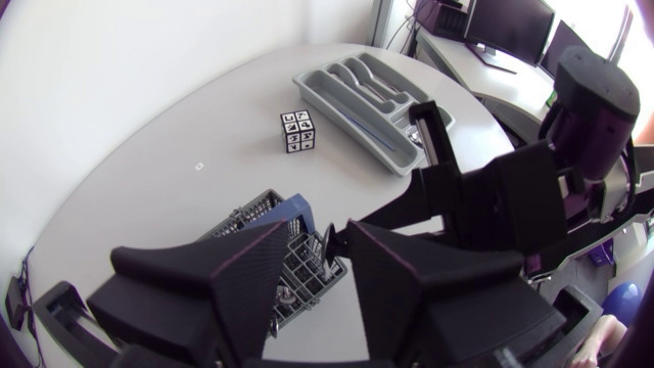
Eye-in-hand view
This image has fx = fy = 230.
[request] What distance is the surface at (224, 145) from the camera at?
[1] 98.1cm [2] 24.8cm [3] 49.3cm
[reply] [3] 49.3cm
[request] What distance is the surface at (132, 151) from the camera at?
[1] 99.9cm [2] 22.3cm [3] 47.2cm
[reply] [3] 47.2cm
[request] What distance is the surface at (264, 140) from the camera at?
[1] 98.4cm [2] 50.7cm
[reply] [2] 50.7cm
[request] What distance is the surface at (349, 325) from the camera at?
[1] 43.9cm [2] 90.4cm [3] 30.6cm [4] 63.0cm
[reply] [3] 30.6cm
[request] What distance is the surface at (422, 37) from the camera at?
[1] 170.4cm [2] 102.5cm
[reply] [2] 102.5cm
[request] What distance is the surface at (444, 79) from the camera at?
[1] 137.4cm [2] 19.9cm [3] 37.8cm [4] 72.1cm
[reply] [4] 72.1cm
